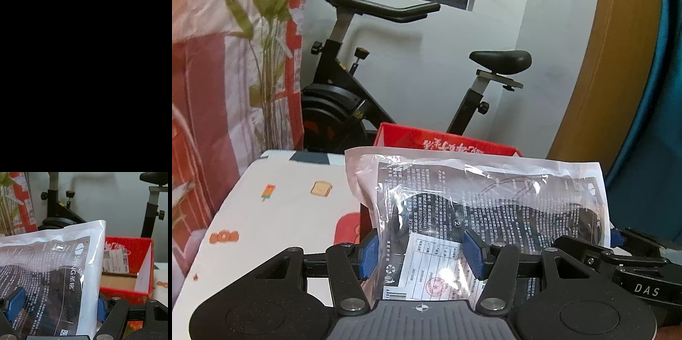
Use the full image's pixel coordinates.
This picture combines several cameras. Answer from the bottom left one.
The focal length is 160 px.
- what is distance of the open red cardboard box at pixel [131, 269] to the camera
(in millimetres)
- roughly 471 mm
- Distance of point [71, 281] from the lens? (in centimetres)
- roughly 14.1 cm
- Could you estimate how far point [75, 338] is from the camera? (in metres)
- roughly 0.063 m
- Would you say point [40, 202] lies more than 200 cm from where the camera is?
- no
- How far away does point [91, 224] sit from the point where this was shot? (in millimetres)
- roughly 157 mm
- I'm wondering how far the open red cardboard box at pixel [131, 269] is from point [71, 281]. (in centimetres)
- roughly 36.3 cm
